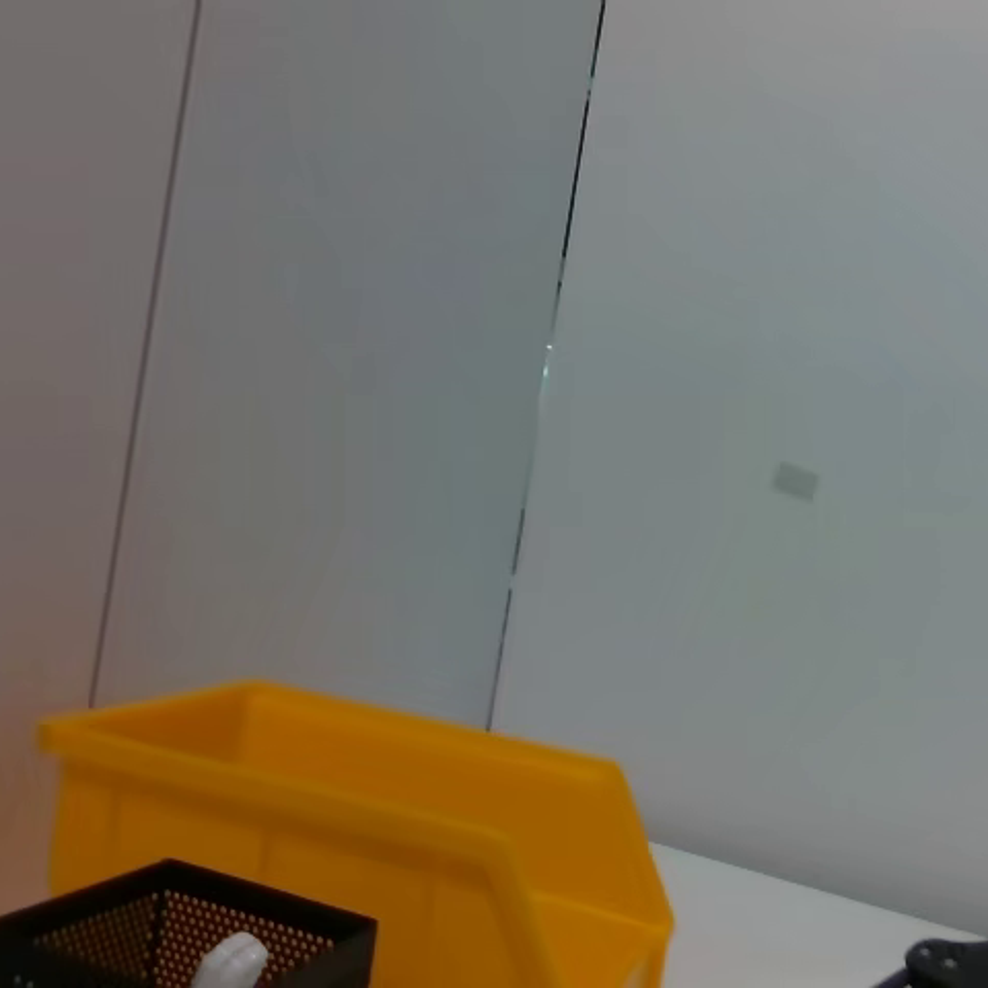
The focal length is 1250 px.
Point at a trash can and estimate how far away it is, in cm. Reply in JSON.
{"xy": [371, 826], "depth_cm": 41.8}
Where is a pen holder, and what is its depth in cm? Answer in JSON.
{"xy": [165, 937], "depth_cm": 36.6}
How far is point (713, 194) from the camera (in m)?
0.897
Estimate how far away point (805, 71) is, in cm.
87.9
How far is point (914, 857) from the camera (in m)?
0.834
